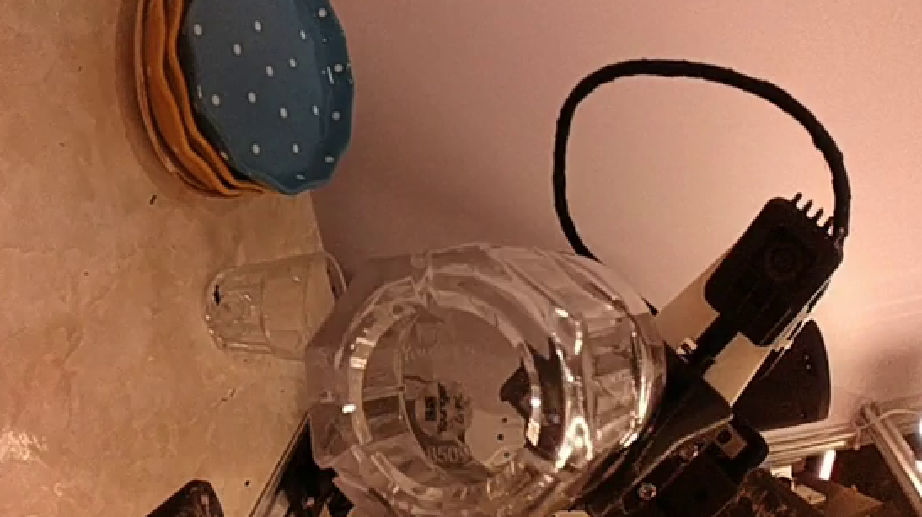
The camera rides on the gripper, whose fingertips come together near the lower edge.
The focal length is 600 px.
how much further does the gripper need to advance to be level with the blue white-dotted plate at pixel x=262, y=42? 36cm
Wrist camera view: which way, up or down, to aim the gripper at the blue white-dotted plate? up
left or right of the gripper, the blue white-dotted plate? left
